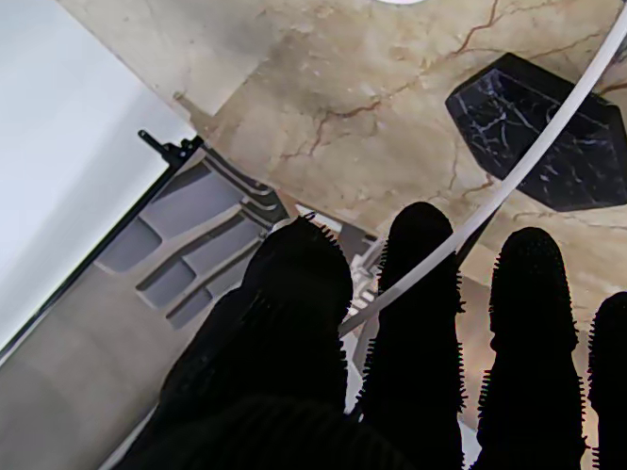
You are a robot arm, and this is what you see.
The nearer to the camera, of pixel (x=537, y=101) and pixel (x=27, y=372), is pixel (x=537, y=101).
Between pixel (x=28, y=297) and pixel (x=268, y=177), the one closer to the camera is pixel (x=268, y=177).
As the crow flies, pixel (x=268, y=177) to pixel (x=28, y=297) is 113 centimetres.
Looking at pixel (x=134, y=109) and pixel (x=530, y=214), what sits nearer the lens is pixel (x=530, y=214).
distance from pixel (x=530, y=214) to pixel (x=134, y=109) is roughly 146 centimetres
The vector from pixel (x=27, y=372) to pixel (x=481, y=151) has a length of 90 centimetres.
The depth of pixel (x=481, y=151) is 26 centimetres.
